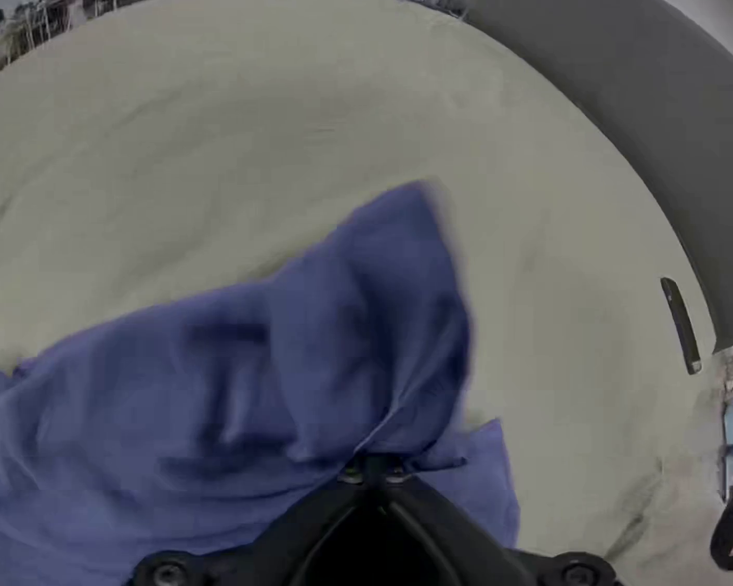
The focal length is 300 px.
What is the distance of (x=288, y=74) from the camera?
0.825 ft

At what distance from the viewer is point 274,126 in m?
0.22

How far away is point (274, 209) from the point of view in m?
0.20

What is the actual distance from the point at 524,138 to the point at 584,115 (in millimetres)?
568

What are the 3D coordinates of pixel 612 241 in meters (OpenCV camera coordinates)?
(0.299, -0.073, 0.280)

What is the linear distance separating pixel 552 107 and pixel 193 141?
2.156 ft

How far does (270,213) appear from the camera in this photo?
0.633 feet

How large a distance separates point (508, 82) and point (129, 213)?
0.63m

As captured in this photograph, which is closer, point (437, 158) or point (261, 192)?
point (261, 192)

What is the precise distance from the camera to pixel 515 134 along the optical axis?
31.4 cm

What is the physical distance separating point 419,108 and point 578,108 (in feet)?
2.37

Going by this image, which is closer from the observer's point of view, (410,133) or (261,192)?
(261,192)

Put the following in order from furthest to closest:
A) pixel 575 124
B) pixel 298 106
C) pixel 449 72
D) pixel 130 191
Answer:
1. pixel 575 124
2. pixel 449 72
3. pixel 298 106
4. pixel 130 191

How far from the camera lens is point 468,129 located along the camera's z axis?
28.0cm

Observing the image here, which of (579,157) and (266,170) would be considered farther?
(579,157)

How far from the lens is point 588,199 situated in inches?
11.95

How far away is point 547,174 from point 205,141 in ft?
1.16

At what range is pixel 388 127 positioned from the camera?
246mm

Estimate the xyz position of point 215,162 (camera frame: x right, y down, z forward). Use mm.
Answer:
(-117, -105, 200)

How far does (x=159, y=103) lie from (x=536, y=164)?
1.332ft

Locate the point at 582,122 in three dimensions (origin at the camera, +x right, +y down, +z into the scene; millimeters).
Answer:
(515, -432, 520)

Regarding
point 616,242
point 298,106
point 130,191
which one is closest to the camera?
point 130,191

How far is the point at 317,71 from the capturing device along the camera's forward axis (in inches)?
10.40
